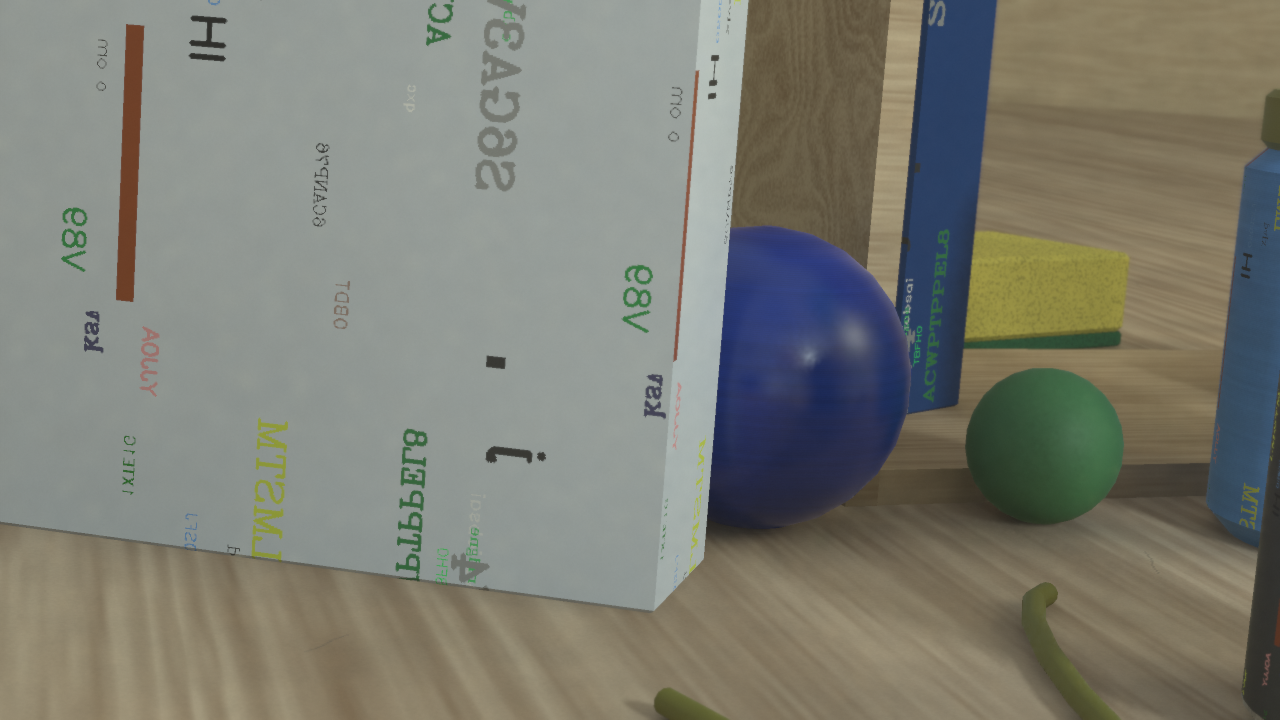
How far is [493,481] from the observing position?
1.549 feet

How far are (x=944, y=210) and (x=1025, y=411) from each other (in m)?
0.12

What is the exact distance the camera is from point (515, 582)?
474 mm

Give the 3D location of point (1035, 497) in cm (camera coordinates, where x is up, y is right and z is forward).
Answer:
(-3.4, 9.8, 56.4)

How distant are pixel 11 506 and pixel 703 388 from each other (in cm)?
15.4

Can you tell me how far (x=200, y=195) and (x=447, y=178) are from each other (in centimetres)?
5.5

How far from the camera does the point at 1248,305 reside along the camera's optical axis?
56.7cm

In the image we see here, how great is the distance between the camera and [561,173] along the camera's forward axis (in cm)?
46.0

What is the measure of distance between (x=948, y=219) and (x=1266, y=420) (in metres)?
0.14

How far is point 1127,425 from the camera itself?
682mm

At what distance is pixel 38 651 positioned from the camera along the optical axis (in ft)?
1.35

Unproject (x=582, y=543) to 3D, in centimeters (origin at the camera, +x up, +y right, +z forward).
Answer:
(-3.8, -1.2, 46.9)

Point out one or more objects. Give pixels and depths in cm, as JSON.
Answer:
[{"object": "ball", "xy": [1044, 445], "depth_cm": 56.0}]

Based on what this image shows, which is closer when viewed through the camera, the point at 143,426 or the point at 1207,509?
the point at 143,426

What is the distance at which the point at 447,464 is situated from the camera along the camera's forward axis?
474 mm

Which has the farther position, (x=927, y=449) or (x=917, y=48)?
(x=927, y=449)

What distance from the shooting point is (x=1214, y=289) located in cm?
116.0

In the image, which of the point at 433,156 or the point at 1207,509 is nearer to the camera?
the point at 433,156
